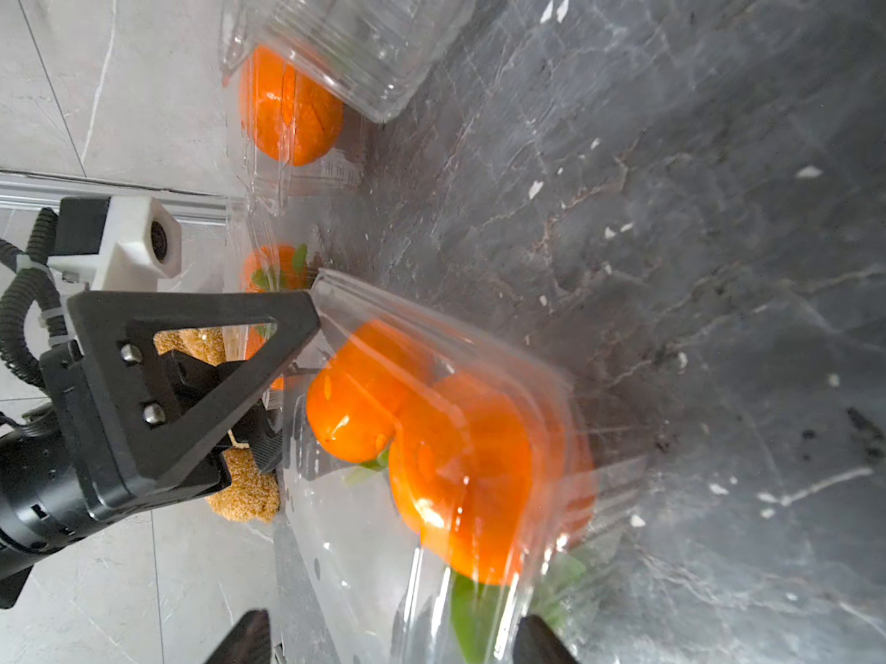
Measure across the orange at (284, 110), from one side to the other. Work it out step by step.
Physical span ≈ 4.8 cm
Edge pixels: (258, 148), (308, 78)
Apparent span = √((308 − 258)² + (148 − 78)²) = 86 px
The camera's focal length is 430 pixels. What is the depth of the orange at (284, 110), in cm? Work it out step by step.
Depth = focal length × physical span ÷ apparent span = 430 × 4.8 ÷ 86 = 24.0 cm
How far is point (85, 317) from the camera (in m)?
0.138
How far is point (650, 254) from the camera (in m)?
0.125
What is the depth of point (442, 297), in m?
0.221
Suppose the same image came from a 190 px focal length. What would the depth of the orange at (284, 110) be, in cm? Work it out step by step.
Depth = focal length × physical span ÷ apparent span = 190 × 4.8 ÷ 86 = 10.6 cm
